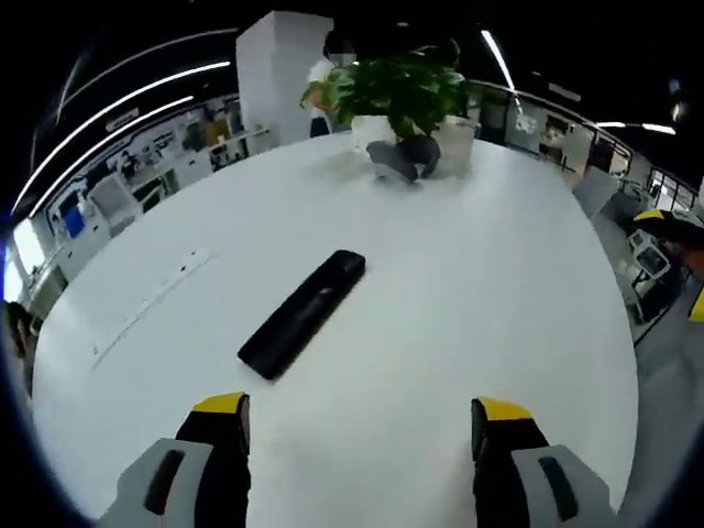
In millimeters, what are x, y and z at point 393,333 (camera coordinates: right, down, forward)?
(26, 45, 200)

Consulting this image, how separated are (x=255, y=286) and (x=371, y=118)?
45.8 centimetres

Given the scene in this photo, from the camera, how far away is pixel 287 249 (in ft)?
0.953

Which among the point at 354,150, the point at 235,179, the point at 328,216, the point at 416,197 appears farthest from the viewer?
the point at 354,150

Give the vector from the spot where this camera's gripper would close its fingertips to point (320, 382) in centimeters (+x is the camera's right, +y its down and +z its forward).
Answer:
(-3.1, 2.7, 4.4)

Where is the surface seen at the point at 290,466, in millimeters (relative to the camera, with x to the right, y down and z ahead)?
(-51, 128, 119)

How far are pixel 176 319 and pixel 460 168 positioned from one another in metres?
0.630

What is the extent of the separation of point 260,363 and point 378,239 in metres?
0.208

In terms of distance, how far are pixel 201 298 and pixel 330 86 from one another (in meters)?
0.478

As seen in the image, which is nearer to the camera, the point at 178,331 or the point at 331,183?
the point at 178,331

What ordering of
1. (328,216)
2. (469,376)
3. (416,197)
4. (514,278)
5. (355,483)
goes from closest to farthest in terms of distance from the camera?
(355,483) → (469,376) → (514,278) → (328,216) → (416,197)

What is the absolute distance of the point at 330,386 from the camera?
0.166 metres

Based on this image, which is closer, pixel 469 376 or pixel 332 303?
pixel 469 376

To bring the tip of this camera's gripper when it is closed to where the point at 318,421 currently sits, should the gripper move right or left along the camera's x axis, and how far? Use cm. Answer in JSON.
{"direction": "left", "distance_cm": 3.0}

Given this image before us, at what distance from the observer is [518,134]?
12.273 feet

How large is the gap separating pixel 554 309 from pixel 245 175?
75.5cm

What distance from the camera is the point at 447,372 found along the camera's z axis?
0.560ft

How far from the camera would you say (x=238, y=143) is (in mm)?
2285

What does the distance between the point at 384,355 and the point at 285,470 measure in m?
0.121

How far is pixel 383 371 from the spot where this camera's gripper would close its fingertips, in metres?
0.057

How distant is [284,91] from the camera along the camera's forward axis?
176.0 centimetres

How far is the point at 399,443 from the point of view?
13.3 centimetres

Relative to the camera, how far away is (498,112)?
3651 mm

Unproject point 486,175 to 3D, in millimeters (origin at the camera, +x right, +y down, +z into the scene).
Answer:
(339, -296, 529)

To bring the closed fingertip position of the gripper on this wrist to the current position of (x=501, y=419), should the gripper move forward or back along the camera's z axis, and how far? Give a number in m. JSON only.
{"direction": "back", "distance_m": 0.050}

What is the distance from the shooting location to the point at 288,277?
0.828 ft

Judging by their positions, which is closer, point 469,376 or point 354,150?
point 469,376
